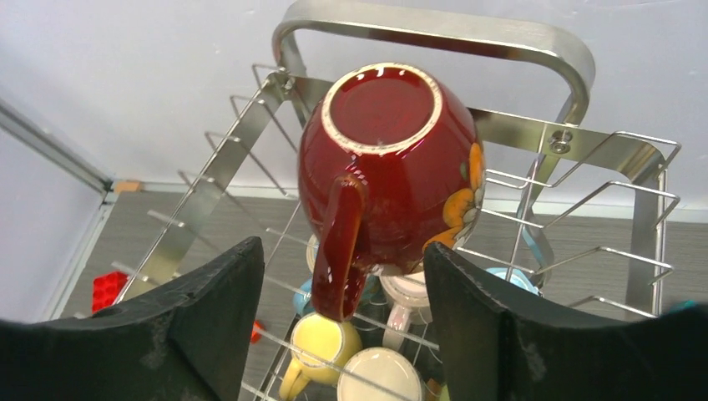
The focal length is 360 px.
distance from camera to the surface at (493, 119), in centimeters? 22.9 centimeters
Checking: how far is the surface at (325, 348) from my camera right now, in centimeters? 37.3 centimeters
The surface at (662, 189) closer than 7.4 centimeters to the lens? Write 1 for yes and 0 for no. 0
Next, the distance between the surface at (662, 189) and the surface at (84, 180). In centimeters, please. 87.2 centimeters
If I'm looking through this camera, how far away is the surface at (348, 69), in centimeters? 41.4 centimeters
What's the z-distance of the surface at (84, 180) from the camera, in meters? 0.715 meters
